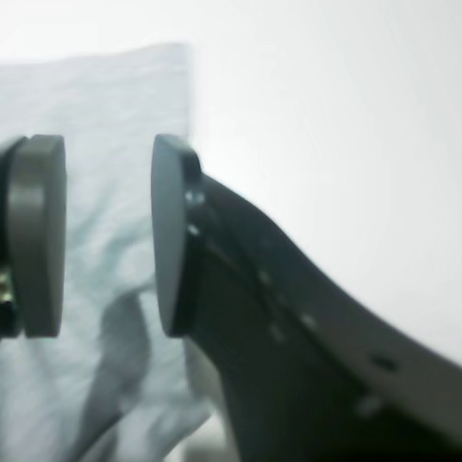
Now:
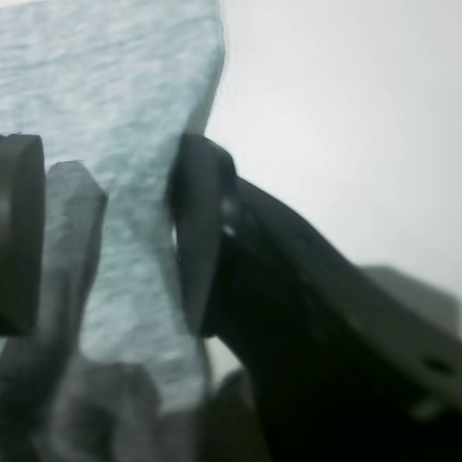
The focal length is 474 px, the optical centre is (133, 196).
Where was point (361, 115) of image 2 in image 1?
[241, 122]
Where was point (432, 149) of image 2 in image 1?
[268, 136]
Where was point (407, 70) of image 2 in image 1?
[260, 105]
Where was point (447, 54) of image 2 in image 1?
[275, 100]
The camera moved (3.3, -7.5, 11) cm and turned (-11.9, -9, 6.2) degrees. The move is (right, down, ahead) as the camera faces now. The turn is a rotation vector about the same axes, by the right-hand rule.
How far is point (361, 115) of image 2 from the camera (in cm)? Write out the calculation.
In image 1: (241, 122)
Lens distortion: small
Without the rotation = (241, 122) rotated by (11.9, 9, -6.2) degrees = (317, -8)
Disparity in y = -8 - 115 = -123 px
Pixels from centre = -8 - 196 = -204 px
Depth = (focal length × move down - pixels from centre × move ahead) / disparity = (474 × (-7.5) - (-204) × 11) / (-123) = (-3555 - (-2244)) / (-123) = -1311 / (-123) = 10.7 cm
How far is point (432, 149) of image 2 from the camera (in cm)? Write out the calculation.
In image 1: (268, 136)
Lens distortion: small
Without the rotation = (268, 136) rotated by (11.9, 9, -6.2) degrees = (349, 4)
Disparity in y = 4 - 149 = -145 px
Pixels from centre = 4 - 196 = -192 px
Depth = (focal length × move down - pixels from centre × move ahead) / disparity = (474 × (-7.5) - (-192) × 11) / (-145) = (-3555 - (-2112)) / (-145) = -1443 / (-145) = 10.0 cm
